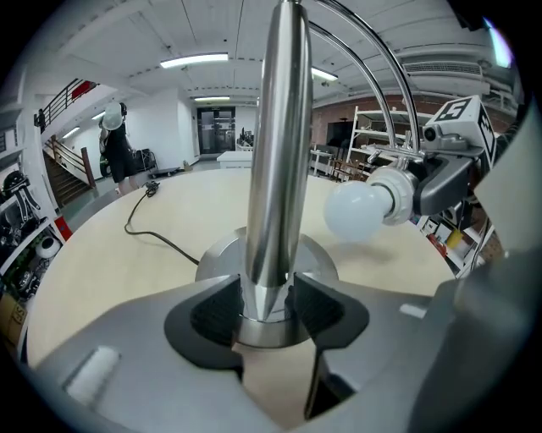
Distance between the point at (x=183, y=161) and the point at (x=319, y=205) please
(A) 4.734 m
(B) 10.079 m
(A)
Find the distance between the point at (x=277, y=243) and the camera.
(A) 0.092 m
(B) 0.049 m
(A)
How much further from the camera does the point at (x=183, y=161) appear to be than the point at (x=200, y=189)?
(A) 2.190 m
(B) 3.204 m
(B)
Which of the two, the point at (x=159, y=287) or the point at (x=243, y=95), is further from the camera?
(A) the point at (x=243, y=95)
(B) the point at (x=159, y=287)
(A)
